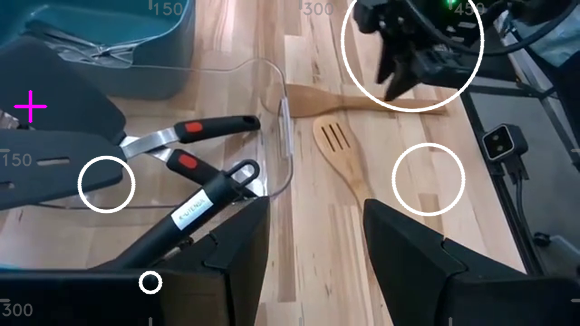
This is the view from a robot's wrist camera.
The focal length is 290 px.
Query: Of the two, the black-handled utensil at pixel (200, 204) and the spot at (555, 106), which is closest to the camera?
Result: the black-handled utensil at pixel (200, 204)
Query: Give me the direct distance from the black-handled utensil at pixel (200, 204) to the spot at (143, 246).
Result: around 5.1 cm
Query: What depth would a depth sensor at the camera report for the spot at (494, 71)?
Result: around 184.3 cm
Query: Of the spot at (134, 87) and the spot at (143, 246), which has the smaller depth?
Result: the spot at (143, 246)
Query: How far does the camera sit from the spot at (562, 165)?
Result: around 155.5 cm
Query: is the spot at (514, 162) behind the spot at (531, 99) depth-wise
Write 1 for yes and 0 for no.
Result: 0
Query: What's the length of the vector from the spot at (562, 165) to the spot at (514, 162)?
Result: around 159.4 cm
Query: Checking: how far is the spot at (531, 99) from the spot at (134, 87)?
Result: around 217.5 cm
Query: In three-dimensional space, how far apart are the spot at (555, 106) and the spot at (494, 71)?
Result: around 39.4 cm
